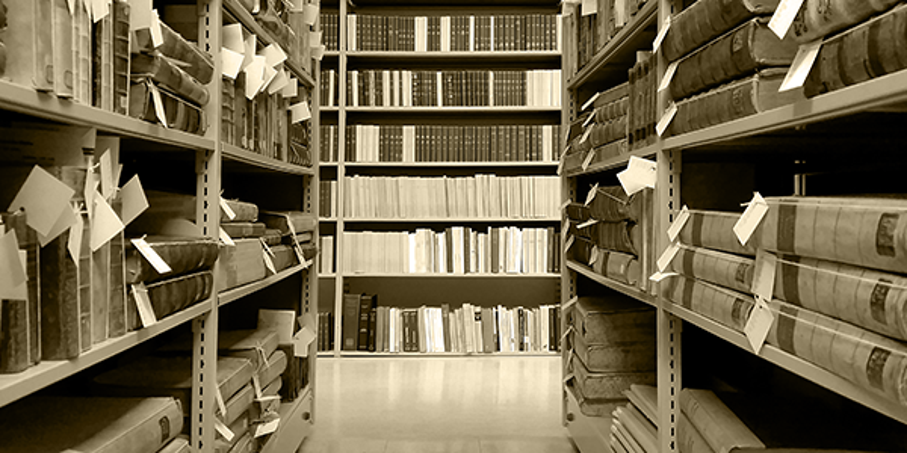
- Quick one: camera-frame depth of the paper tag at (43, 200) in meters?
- 1.83 m.
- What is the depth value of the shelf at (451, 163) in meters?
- 4.59 m.
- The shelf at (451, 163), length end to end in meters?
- 0.99 m.
